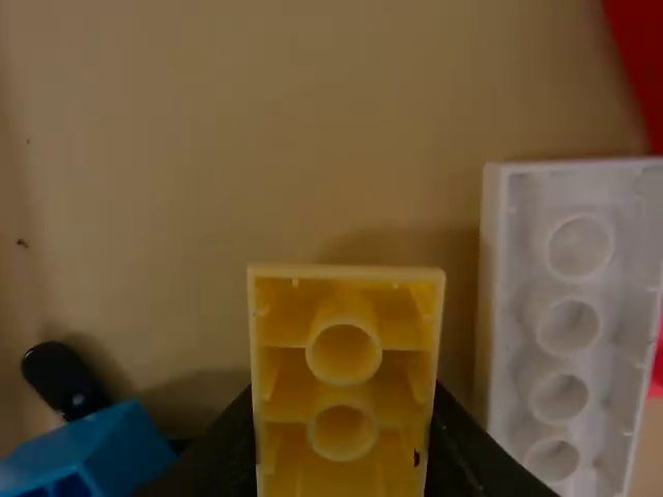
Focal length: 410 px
line length the white block at pixel 565,335 to the yellow block at pixel 344,386	2 inches
measured depth of the yellow block at pixel 344,386	3 inches
the point at 319,455 observed depth	3 inches
straight-line distance the point at 368,342 to the point at 150,343	2 inches
the white block at pixel 565,335 z-depth	3 inches
